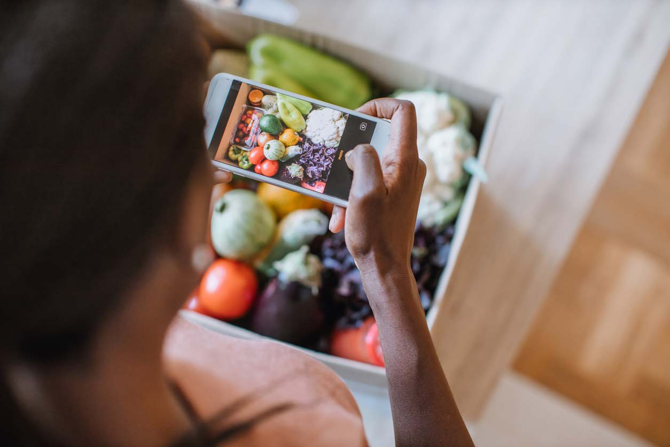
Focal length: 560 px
In this image, is the green pepper @ (308, 70) narrower than 0.03 m? (yes/no)
Answer: no
Along the viewing direction, how far away is the red tomato @ (227, 288)? No need to be exact.
Answer: 0.60 m
Work out how long the green pepper @ (308, 70) is. No need to be exact.
Answer: 0.16 m
From the image, estimate how long the smartphone really is. No need to be exact.
Answer: 0.15 m
Width of the red tomato @ (227, 288) please. No need to be exact.
Answer: 0.07 m
Which of the eggplant and the smartphone is at the front, depth-wise?
Answer: the smartphone
How wide is the smartphone from the gripper's point of view? No need to be exact.
Answer: 0.08 m
Planning a pinch grasp on the eggplant: how wide is it? No need to be exact.
Answer: 0.08 m
